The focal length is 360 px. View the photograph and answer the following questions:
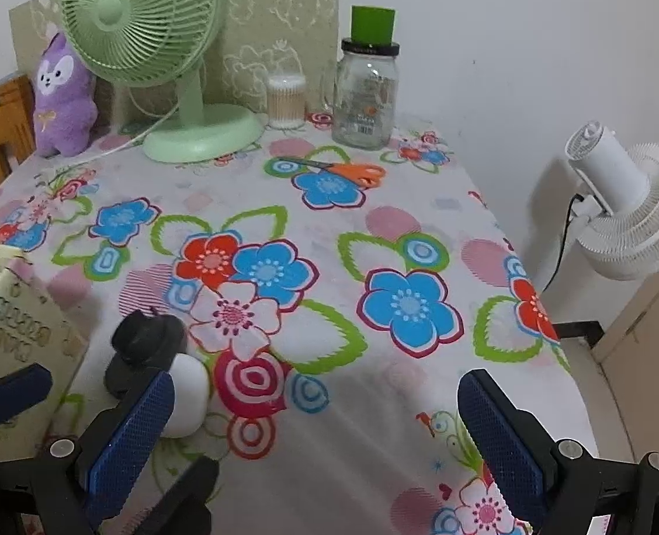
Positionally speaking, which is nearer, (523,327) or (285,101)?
(523,327)

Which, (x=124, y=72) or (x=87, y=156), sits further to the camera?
(x=87, y=156)

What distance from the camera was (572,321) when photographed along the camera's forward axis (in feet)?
3.430

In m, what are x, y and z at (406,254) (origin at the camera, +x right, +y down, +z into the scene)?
(0.067, -0.011, 0.307)

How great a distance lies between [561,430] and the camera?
19.0 cm

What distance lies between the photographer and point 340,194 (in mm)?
369

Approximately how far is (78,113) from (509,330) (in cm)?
61.2

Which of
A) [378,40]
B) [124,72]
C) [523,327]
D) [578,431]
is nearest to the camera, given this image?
[578,431]

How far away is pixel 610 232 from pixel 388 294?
0.497 meters

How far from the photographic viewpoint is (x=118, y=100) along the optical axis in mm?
498

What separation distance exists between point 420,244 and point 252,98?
1.277ft

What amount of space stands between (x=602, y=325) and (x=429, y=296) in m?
1.229

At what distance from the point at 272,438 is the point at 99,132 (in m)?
0.587

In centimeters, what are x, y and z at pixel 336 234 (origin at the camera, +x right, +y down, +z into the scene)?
(0.7, -2.9, 32.1)

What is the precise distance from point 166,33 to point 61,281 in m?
0.256

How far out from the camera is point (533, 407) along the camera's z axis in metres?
0.205

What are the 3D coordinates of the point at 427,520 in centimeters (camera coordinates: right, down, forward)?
(5.5, 13.6, 15.4)

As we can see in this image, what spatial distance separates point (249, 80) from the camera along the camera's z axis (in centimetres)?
50.9

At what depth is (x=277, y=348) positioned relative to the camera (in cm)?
23.2

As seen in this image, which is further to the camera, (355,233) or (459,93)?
(459,93)

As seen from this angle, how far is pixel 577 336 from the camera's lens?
3.671ft

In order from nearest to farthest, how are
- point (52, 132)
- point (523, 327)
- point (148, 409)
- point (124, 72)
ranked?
point (148, 409) → point (523, 327) → point (124, 72) → point (52, 132)

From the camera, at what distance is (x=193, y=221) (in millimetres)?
326
